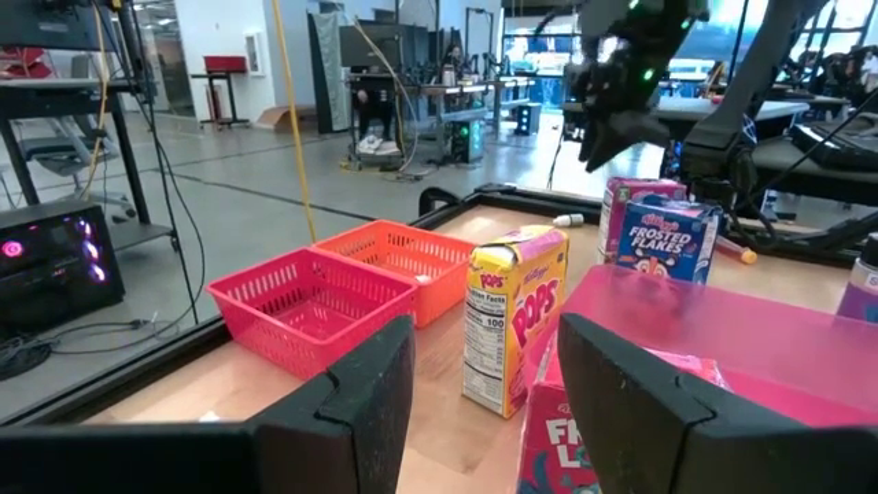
Operator: Exercise: find the lateral displacement from the fingertips to the red bin seen at (309, 302). Answer in a sentence.
Robot: The arm's lateral step to align the jaws with the red bin seen at (309, 302) is 14.7 cm left.
Operator: Robot self-check: advance 20 cm in gripper direction; still short of the orange bin seen at (410, 254)?
Robot: yes
Operator: Exercise: find the lateral displacement from the fingertips to the yellow box seen at (512, 319). Answer in a sentence.
Robot: The TCP must translate sideways to align with the yellow box seen at (512, 319), by 3.4 cm right.
Operator: The yellow box seen at (512, 319): still ahead of the fingertips after they advance 9.2 cm in the direction they face?
Robot: yes
Operator: Should the end effector go left or right so it's aligned with the blue box seen at (670, 236)? Answer in a sentence.
Robot: Compared with the jaws, the blue box seen at (670, 236) is off to the right.
Operator: The orange bin seen at (410, 254), left or right of the fingertips, and how much? Answer in a sentence.
Robot: Relative to the jaws, the side-to-side position of the orange bin seen at (410, 254) is 4.9 cm left.
